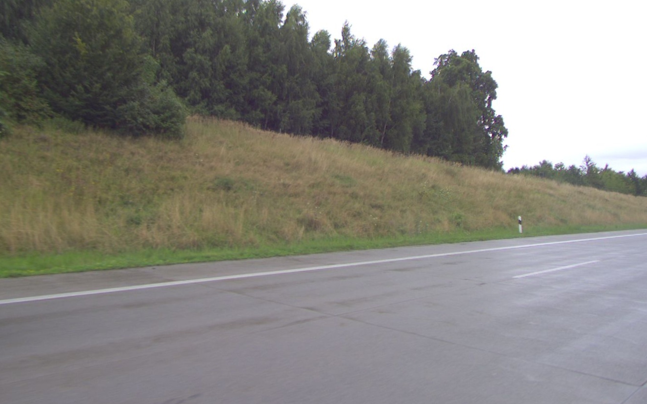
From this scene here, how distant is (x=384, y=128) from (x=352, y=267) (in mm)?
48410

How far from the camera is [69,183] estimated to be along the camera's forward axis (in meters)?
16.9

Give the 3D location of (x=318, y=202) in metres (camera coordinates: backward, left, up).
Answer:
(-24.58, 0.29, 0.01)

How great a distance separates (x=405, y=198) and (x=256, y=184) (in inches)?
453

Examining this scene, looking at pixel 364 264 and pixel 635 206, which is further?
pixel 635 206

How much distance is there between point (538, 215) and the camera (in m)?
41.2

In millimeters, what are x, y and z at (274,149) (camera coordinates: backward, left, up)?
(-30105, 3082, 3128)

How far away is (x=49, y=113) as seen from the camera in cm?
2151

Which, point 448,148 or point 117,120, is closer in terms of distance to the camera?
point 117,120

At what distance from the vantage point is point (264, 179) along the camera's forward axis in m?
24.7

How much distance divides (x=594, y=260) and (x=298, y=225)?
10701mm

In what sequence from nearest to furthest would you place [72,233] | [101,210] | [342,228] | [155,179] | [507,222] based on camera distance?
1. [72,233]
2. [101,210]
3. [155,179]
4. [342,228]
5. [507,222]

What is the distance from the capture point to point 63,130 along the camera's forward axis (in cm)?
2165

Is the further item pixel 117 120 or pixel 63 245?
pixel 117 120

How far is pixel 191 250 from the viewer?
46.5 feet

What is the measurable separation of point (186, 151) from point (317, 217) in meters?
7.92

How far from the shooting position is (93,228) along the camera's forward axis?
14533 mm

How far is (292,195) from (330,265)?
1241 centimetres

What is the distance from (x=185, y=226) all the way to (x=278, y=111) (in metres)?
27.8

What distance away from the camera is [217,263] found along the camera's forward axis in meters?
12.4

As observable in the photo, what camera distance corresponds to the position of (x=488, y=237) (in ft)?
83.6

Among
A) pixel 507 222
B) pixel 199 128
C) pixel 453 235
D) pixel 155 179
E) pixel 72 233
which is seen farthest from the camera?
pixel 507 222

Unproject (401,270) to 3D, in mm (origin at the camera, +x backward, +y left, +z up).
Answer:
(-11881, -1836, -1581)
